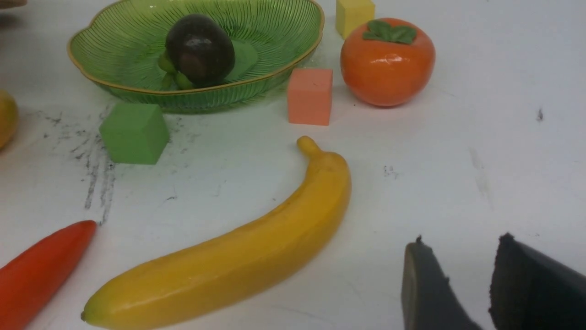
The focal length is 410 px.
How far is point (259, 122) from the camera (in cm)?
36.2
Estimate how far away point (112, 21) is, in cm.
45.1
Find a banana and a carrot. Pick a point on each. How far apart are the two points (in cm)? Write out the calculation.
Banana: at (188, 283), depth ≈ 21.4 cm
Carrot: at (33, 275), depth ≈ 23.3 cm
Offset in the image plane ≈ 9.1 cm
Depth offset = 23.3 − 21.4 = 1.9 cm
Straight-line distance = √(offset in the image plane² + depth offset²) = √(9.1² + 1.9²) = 9.3 cm
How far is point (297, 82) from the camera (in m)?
0.34
